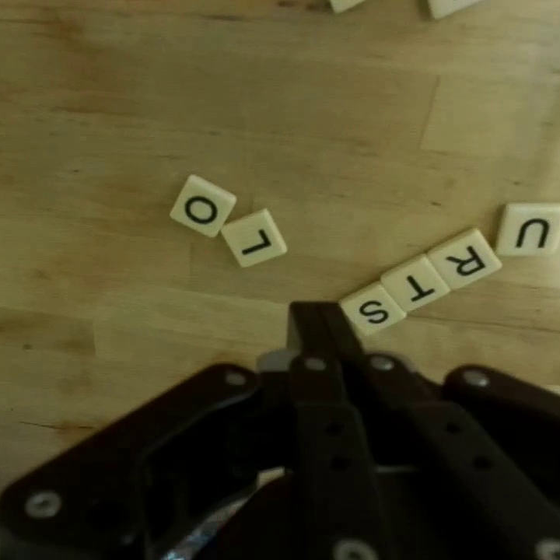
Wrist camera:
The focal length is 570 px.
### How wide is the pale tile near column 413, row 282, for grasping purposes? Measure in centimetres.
1.8cm.

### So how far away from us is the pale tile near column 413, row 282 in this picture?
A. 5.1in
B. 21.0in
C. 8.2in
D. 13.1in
C. 8.2in

